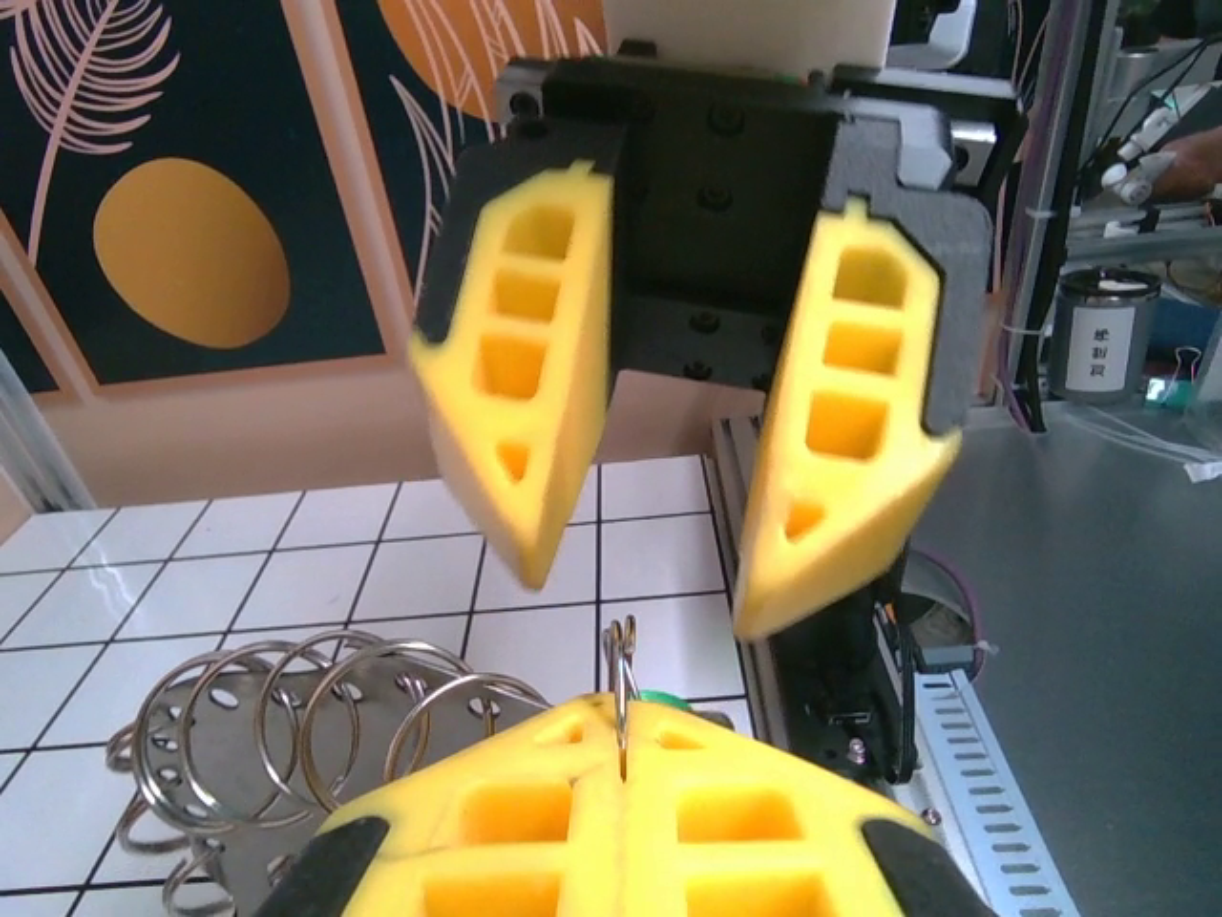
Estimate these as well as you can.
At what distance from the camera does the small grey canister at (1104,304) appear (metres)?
about 0.674 m

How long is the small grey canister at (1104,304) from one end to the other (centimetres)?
about 12.7 cm

